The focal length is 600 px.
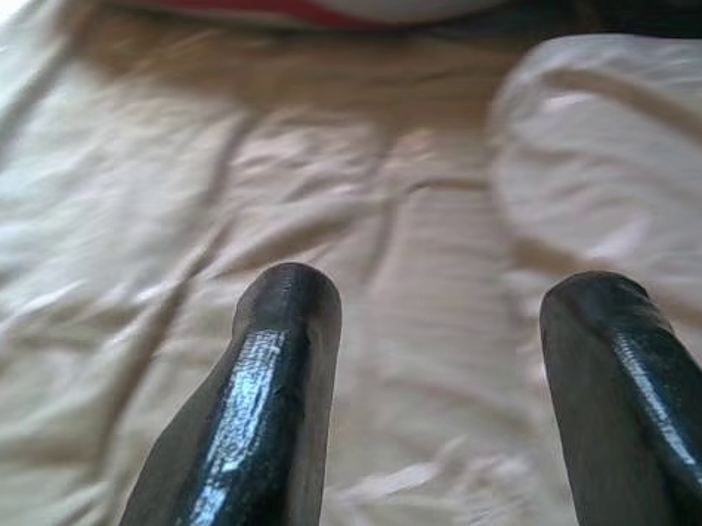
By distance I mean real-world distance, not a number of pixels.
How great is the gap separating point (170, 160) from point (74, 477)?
0.291 m

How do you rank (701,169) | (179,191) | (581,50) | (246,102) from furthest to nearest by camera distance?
(246,102) → (179,191) → (581,50) → (701,169)

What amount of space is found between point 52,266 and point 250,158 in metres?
0.188

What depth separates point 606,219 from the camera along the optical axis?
0.324m

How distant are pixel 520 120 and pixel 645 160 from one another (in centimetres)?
12.7

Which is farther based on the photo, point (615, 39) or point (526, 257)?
point (615, 39)

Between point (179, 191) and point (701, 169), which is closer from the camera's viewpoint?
point (701, 169)

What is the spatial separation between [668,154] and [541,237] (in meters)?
0.097

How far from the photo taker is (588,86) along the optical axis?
414 millimetres

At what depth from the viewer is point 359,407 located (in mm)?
376

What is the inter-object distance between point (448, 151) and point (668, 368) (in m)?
0.489

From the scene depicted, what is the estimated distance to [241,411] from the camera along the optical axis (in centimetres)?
6.3

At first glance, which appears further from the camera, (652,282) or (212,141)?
(212,141)

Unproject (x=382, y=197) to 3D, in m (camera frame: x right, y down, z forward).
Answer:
(0.028, -0.056, 0.513)

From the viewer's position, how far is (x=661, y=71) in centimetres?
41.1

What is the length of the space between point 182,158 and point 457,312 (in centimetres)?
29.4

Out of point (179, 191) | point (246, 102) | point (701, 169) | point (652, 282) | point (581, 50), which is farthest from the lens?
point (246, 102)

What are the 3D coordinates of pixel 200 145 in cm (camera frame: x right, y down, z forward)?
(-13.9, -10.9, 56.6)

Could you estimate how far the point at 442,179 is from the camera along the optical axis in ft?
1.693

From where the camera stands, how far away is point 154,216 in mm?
503

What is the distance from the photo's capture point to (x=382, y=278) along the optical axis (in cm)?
45.4

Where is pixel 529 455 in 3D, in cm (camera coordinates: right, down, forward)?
(10.2, 11.1, 32.9)

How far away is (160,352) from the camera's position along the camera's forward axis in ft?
1.356
